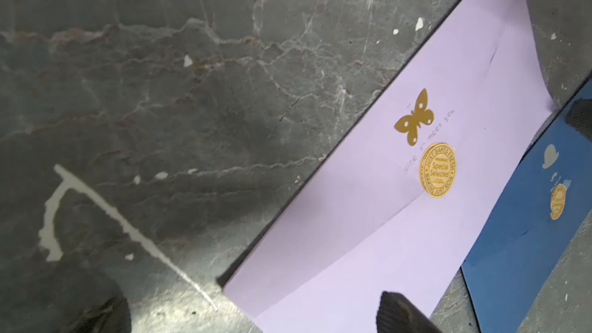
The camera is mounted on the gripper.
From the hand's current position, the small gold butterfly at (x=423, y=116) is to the right.
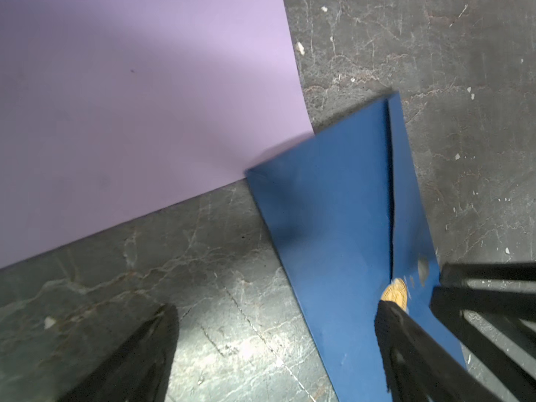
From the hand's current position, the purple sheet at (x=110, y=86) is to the left.
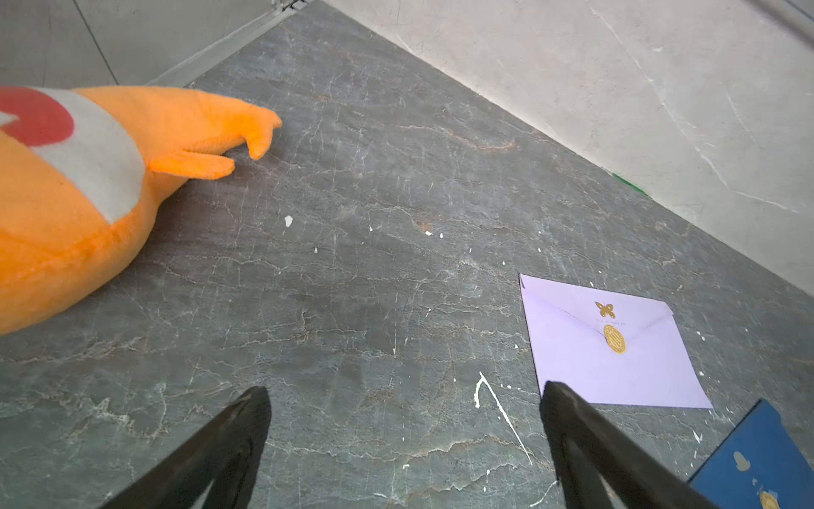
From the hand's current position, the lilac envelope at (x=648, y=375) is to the right.
